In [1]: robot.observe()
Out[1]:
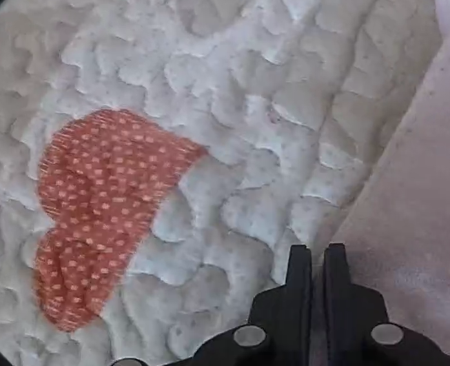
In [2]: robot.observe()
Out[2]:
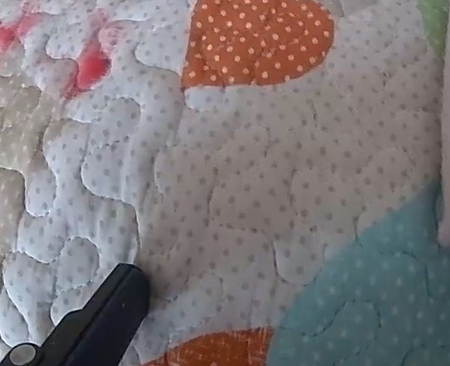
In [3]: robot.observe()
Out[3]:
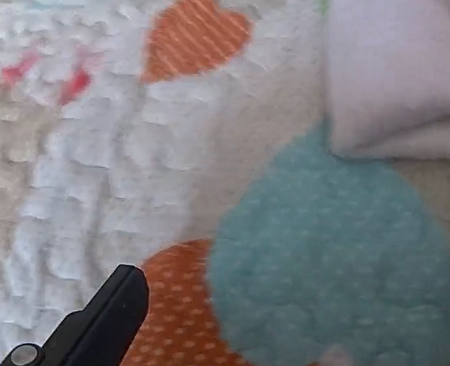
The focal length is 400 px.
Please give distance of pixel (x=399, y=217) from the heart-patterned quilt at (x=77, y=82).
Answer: 6.2 in
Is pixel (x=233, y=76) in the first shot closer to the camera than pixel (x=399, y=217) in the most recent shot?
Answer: no
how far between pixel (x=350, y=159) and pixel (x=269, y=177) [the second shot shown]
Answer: 1.0 in
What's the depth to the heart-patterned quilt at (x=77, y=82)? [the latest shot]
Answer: 7.3 in
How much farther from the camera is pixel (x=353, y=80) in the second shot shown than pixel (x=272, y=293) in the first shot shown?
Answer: 0.9 in
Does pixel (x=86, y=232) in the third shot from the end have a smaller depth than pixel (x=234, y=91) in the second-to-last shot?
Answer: no
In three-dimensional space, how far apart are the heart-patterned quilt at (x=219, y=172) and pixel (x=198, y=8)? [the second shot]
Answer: 2.6 in
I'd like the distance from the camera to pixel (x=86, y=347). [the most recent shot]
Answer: 3.2 in
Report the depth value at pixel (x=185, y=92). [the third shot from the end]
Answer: 6.5 in
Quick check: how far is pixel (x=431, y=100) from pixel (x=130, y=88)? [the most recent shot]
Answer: 5.0 in
